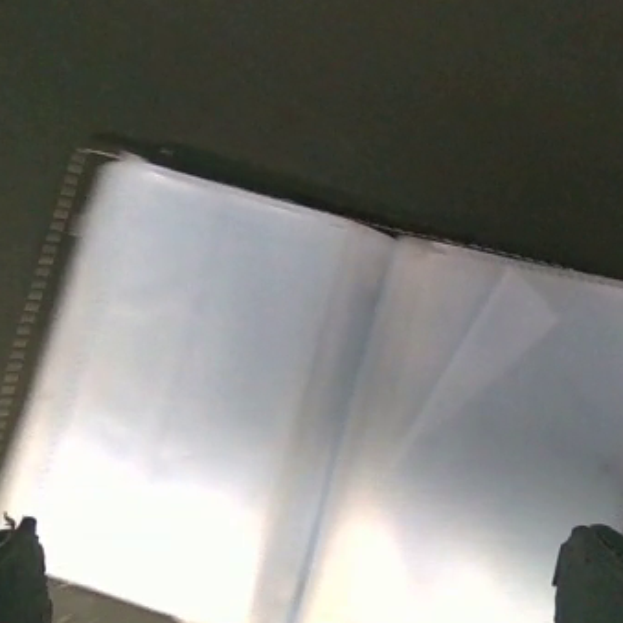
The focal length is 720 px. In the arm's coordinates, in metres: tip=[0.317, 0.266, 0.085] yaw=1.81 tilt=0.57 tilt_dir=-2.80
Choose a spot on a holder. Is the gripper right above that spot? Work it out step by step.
Holder: at (346, 441)
Spot straight below the gripper: (322, 495)
Error right in the picture ≈ 0.006 m
Error up in the picture ≈ 0.013 m
Picture right, in the arm's axes = (cos(yaw), sin(yaw)) = (cos(1.81), sin(1.81)) = (-0.237, 0.972)
Picture up, in the arm's axes = (-sin(yaw), cos(yaw)) = (-0.972, -0.237)
Move = error right * picture right + error up * picture up = 0.006 * (-0.237, 0.972) + 0.013 * (-0.972, -0.237) = (-0.014, 0.003) m
Target = tip + move = (0.317, 0.266) + (-0.014, 0.003) = (0.303, 0.269) m
Length of the move = sqrt((-0.014)^2 + 0.003^2) = 0.014 m
Lined up (within 0.02 m)? 0.014 < 0.02, so yes
